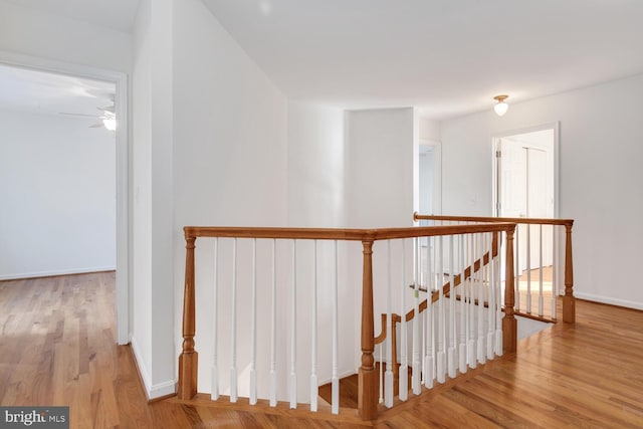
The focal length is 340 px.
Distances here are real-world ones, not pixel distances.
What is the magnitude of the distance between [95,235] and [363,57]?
17.0 feet

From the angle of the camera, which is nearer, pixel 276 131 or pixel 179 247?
pixel 179 247

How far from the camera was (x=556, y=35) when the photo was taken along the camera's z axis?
2611 millimetres

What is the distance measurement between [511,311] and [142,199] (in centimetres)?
273

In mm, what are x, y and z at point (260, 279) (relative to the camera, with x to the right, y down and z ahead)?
(-515, 553, 2896)

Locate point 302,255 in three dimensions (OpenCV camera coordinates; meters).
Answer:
(-0.21, 0.47, 3.93)

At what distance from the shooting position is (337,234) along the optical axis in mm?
1704

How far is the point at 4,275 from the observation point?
16.3 ft

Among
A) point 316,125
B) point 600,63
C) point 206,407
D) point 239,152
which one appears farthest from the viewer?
point 316,125

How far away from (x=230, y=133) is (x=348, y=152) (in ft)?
7.82

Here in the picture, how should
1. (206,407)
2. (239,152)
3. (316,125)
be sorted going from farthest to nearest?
(316,125)
(239,152)
(206,407)

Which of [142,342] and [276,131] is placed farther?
[276,131]

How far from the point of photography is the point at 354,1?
7.25 feet

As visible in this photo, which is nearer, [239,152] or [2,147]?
[239,152]

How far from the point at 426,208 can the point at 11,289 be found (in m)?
7.96

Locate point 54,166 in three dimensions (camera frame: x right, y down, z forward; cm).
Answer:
(-413, -75, 529)

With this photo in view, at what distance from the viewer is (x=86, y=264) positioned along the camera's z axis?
220 inches

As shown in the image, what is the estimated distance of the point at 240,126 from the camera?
270cm

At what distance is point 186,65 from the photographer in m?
2.11

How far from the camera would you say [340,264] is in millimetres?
4422

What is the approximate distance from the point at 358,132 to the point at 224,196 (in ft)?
9.05

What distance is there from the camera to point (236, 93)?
8.79ft

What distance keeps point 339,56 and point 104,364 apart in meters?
2.98
